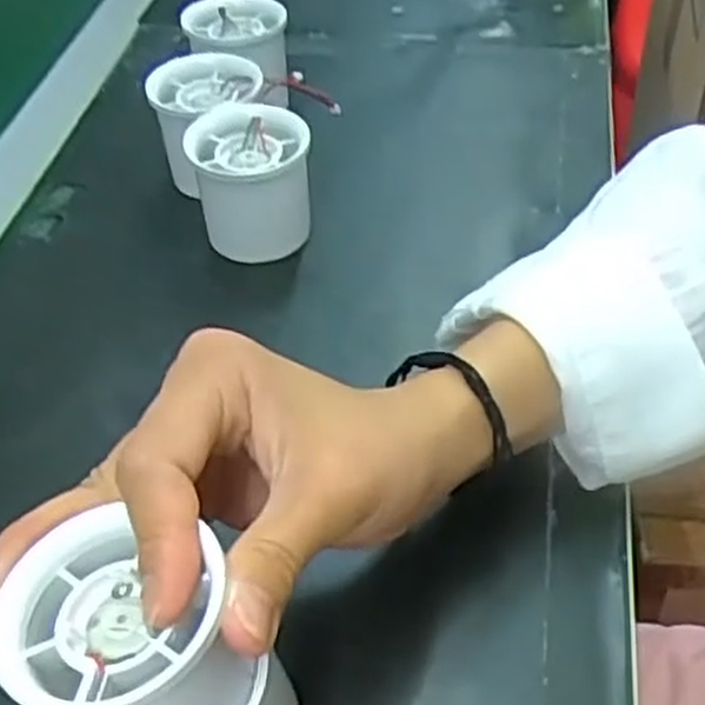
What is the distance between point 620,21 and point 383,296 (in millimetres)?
995

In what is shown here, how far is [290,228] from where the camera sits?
0.453m

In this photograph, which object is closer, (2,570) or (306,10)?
(2,570)

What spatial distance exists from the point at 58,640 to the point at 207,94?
1.078 feet

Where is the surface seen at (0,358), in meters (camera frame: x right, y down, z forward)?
(-0.149, 0.003, 0.396)

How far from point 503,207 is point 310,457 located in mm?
286

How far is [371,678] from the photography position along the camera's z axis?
11.26 inches

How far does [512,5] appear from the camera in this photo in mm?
658

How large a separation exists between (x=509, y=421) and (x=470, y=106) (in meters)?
0.325

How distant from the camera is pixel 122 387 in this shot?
0.386 metres

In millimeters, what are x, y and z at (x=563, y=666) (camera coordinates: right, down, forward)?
(69, 102, 290)

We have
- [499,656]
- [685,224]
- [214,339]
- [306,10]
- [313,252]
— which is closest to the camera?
[214,339]

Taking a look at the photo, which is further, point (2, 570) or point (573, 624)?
point (573, 624)

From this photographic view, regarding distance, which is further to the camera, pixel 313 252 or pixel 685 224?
pixel 313 252

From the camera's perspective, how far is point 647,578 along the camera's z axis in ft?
2.338

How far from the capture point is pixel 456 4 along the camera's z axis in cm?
66.1

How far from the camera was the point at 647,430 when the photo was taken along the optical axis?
0.314m

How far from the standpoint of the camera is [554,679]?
288mm

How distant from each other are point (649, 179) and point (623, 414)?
0.117 meters

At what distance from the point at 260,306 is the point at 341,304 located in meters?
0.038

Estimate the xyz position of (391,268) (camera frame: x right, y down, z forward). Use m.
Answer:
(0.019, -0.040, 0.451)

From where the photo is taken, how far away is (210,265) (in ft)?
1.486

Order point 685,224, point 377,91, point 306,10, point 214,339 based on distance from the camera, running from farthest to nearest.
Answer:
point 306,10 > point 377,91 > point 685,224 > point 214,339
